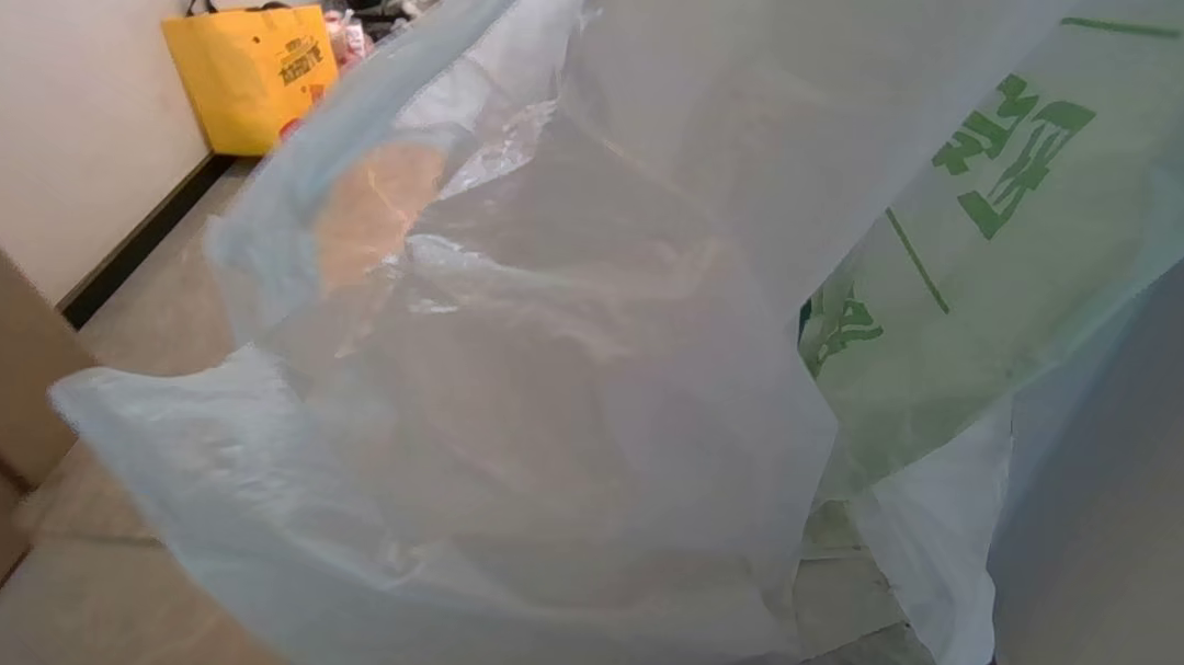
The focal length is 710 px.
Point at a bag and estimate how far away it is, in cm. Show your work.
Position in the image: (253, 58)
Endpoints: (188, 94), (326, 37)
Size in the image = √((326 - 188)² + (94 - 37)²) = 149 px
Physical size ≈ 29.9 cm
Depth = focal length × physical size / size in the image = 710 × 29.9 / 149 = 142.5 cm
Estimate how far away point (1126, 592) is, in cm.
46.4
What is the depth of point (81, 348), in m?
0.98
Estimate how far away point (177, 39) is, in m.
1.31
